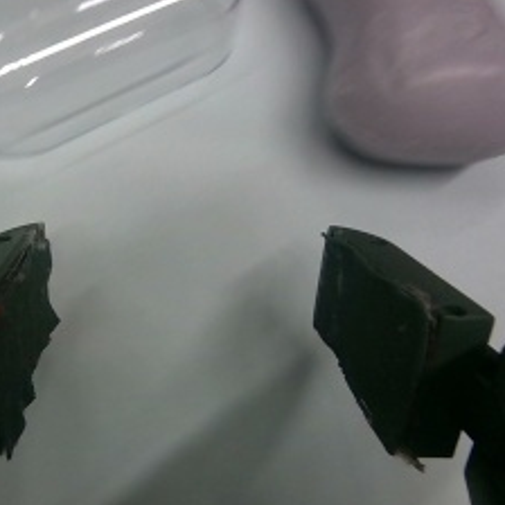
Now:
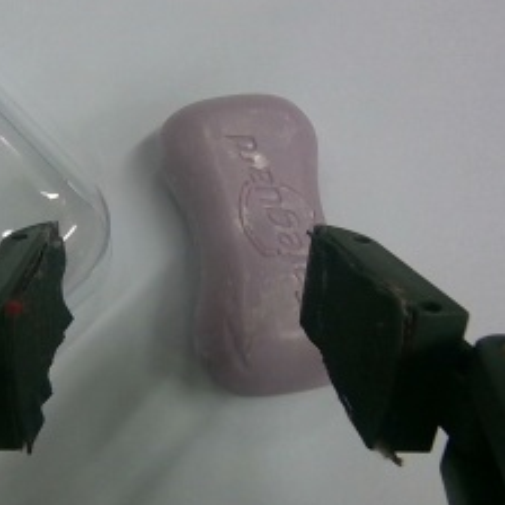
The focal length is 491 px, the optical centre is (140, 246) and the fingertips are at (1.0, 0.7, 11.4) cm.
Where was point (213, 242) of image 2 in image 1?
out of view
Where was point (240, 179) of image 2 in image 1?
out of view
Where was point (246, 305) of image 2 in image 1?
[403, 28]
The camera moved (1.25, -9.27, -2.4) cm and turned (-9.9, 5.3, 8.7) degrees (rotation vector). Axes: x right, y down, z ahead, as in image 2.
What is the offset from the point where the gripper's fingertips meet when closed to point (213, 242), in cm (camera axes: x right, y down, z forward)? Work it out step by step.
Match in image 1: out of view, so can't triangulate
Estimated depth ≈ 13.9 cm
Right of the camera = (x - centre x) · depth / focal length = (213 - 140) · 13.9 / 491 = 2.1 cm
Down from the camera = (y - centre y) · depth / focal length = (242 - 246) · 13.9 / 491 = -0.1 cm
From the fingertips = (right, down, depth) - fingertips = (2.1, -0.1, 13.9) - (1.0, 0.7, 11.4) = (1.1, -0.8, 2.5) cm
Between the fingers? no
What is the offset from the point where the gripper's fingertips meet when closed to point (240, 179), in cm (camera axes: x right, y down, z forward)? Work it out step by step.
Match in image 1: out of view, so can't triangulate
Estimated depth ≈ 14.0 cm
Right of the camera = (x - centre x) · depth / focal length = (240 - 140) · 14.0 / 491 = 2.9 cm
Down from the camera = (y - centre y) · depth / focal length = (179 - 246) · 14.0 / 491 = -1.9 cm
From the fingertips = (right, down, depth) - fingertips = (2.9, -1.9, 14.0) - (1.0, 0.7, 11.4) = (1.9, -2.6, 2.6) cm
Between the fingers? no
